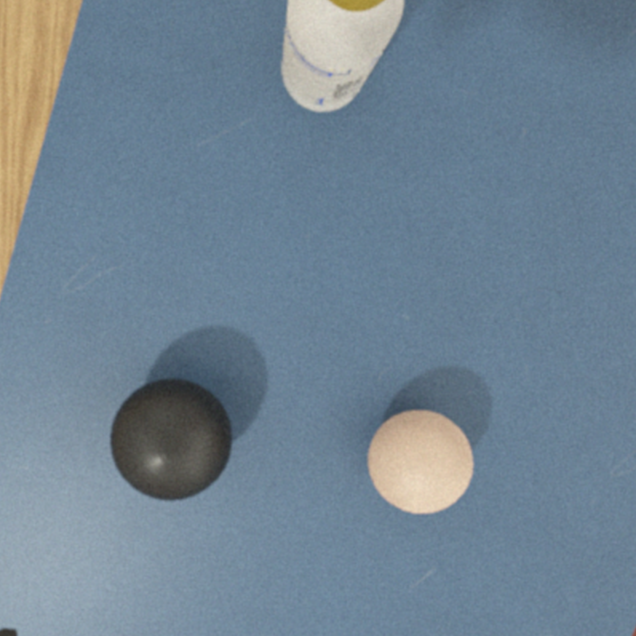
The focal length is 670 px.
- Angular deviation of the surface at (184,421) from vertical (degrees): 53
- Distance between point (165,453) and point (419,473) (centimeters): 13
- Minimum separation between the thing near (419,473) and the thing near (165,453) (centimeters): 8
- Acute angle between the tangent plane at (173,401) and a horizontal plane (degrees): 53
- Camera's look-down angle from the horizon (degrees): 83
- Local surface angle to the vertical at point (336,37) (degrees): 19
